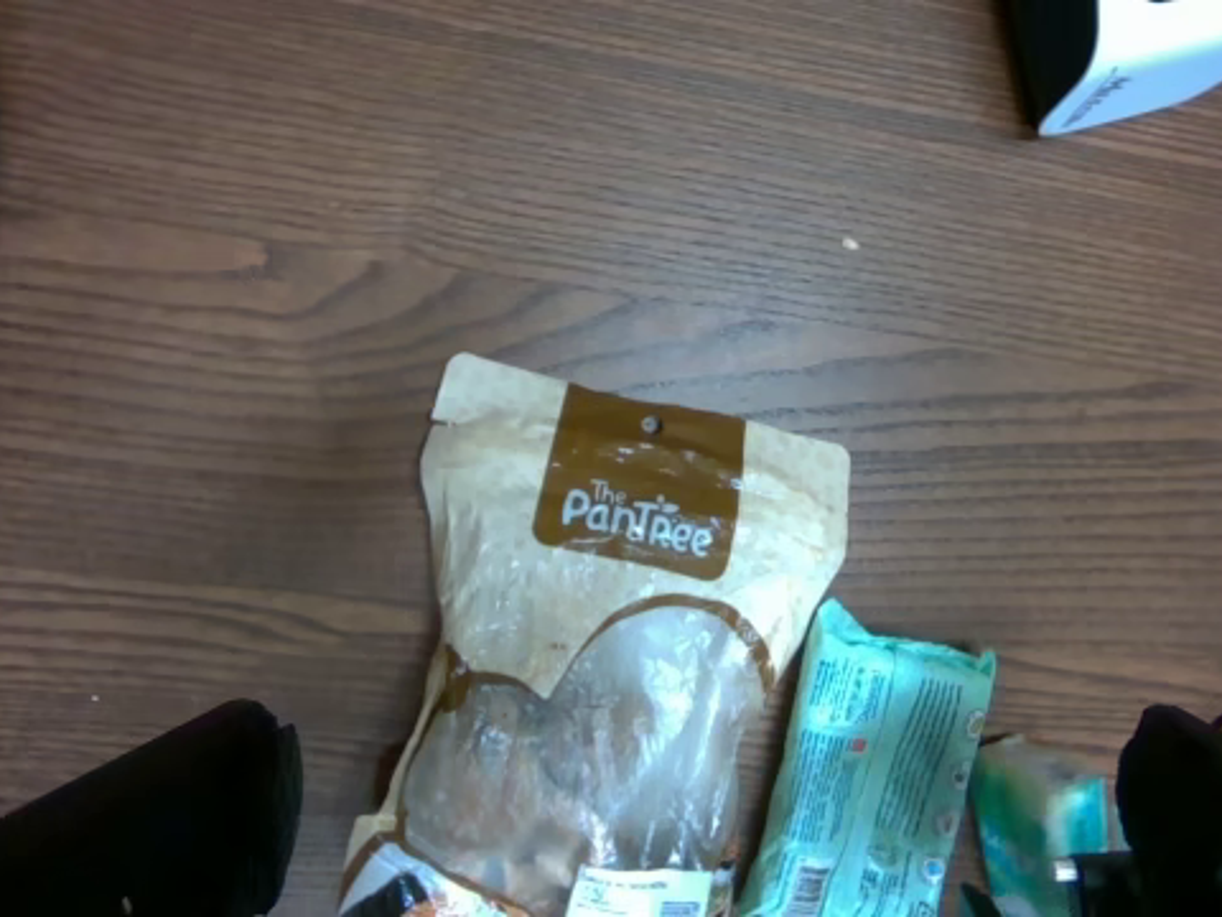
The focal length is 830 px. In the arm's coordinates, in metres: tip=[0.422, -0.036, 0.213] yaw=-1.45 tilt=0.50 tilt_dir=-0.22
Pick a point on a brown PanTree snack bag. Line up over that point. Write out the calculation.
Brown PanTree snack bag: pixel (642, 520)
Going straight down, the gripper lands at: (577, 565)
Error right in the picture ≈ 0.023 m
Error up in the picture ≈ 0.015 m
Picture right, in the arm's axes = (cos(yaw), sin(yaw)) = (cos(-1.45), sin(-1.45)) = (0.121, -0.993)
Picture up, in the arm's axes = (-sin(yaw), cos(yaw)) = (0.993, 0.121)
Move = error right × picture right + error up × picture up = 0.023 × (0.121, -0.993) + 0.015 × (0.993, 0.121) = (0.018, -0.021) m
Goal = tip + move = (0.422, -0.036) + (0.018, -0.021) = (0.440, -0.057) m
Length of the move = √(0.018² + (-0.021)²) = 0.028 m
Lined up to begin with (within 0.02 m)? 0.028 ≥ 0.02, so no
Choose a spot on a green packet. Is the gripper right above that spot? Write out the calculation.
Green packet: pixel (892, 701)
Going straight down, the gripper lands at: (577, 565)
Error right in the picture ≈ 0.117 m
Error up in the picture ≈ -0.051 m
Picture right, in the arm's axes = (cos(yaw), sin(yaw)) = (cos(-1.45), sin(-1.45)) = (0.121, -0.993)
Picture up, in the arm's axes = (-sin(yaw), cos(yaw)) = (0.993, 0.121)
Move = error right × picture right + error up × picture up = 0.117 × (0.121, -0.993) + (-0.051) × (0.993, 0.121) = (-0.036, -0.122) m
Goal = tip + move = (0.422, -0.036) + (-0.036, -0.122) = (0.386, -0.158) m
Length of the move = √((-0.036)² + (-0.122)²) = 0.127 m
Lined up (within 0.02 m)? 0.127 ≥ 0.02, so no
